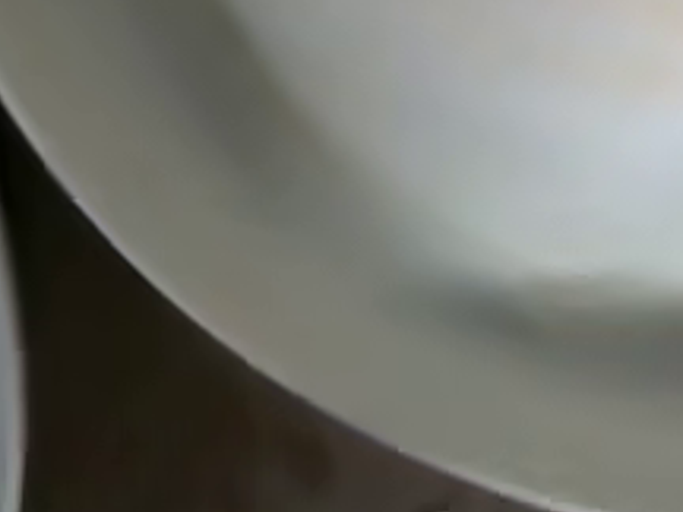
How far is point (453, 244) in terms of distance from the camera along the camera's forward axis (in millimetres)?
137

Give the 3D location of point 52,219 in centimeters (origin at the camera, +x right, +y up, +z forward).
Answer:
(-4.2, 0.6, 14.7)

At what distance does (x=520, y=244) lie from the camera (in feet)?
0.45

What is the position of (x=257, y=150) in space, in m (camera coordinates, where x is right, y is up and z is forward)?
(-0.011, 0.013, 0.134)

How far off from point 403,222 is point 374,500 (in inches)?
1.61

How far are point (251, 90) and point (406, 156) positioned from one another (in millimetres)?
21

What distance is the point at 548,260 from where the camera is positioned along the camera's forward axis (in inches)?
5.37

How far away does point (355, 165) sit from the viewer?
13.7 cm

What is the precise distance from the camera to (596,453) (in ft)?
0.40

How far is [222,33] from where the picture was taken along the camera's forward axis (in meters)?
0.14

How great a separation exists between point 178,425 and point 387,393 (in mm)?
43

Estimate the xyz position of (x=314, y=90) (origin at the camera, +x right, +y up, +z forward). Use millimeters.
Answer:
(-4, 21, 137)

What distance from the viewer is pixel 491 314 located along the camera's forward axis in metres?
0.13

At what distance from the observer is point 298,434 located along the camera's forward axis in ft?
0.49

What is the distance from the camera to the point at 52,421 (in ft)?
0.51
